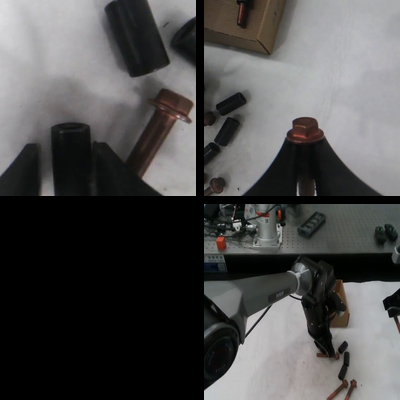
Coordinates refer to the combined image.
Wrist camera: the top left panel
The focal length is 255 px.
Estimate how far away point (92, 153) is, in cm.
11.4
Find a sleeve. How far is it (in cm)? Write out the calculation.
Position in the image: (70, 174)
Edge pixels: (52, 166), (91, 164)
Apparent span = sqrt((91 - 52)**2 + (166 - 164)**2) = 39 px
Real span ~ 1.7 cm
Depth = focal length * real span / apparent span = 255 * 1.7 / 39 = 11.1 cm
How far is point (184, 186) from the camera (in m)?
0.135
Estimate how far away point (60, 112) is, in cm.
12.6
